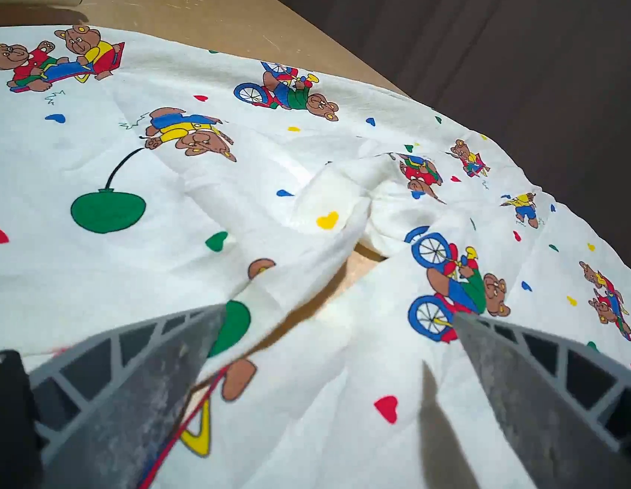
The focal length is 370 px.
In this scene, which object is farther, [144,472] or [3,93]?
[3,93]

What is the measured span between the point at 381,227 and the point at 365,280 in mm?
43

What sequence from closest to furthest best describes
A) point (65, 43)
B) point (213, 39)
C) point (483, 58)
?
point (65, 43), point (213, 39), point (483, 58)

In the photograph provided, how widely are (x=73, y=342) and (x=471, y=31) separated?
3.703 ft

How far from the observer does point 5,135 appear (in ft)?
0.445

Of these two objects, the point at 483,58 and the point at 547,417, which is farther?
the point at 483,58

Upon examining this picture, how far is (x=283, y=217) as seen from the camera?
0.170m

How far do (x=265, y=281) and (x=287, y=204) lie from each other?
61 millimetres

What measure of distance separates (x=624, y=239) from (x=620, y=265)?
0.674 meters

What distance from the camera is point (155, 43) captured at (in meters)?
0.211

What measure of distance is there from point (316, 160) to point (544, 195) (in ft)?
0.776

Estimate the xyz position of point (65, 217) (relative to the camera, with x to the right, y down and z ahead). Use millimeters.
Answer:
(-88, -8, 124)

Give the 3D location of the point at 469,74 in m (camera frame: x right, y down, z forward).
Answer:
(0.431, -0.477, 0.941)

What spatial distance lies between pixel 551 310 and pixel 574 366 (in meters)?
0.158

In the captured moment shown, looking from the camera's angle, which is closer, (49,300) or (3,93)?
(49,300)

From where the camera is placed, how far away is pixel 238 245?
0.144m

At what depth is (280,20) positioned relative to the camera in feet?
1.476

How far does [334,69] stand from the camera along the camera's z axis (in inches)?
14.79

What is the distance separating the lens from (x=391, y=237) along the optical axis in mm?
181

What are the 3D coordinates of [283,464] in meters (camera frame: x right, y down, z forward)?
(-0.009, 0.058, 0.095)

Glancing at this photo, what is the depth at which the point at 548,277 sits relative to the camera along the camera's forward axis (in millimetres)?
229

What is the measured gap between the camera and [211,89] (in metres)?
0.226

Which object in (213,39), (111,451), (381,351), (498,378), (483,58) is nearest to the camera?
(111,451)
